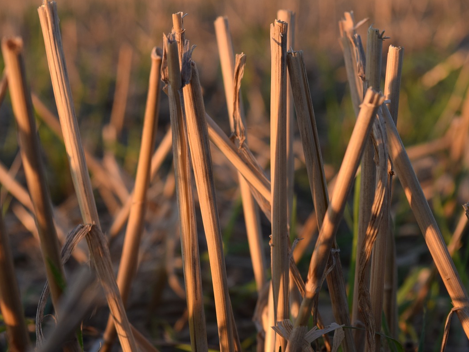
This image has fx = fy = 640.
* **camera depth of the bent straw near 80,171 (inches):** 7
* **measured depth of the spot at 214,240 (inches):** 7
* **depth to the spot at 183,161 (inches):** 7
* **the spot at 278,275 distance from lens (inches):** 7
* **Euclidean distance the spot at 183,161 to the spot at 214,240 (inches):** 1
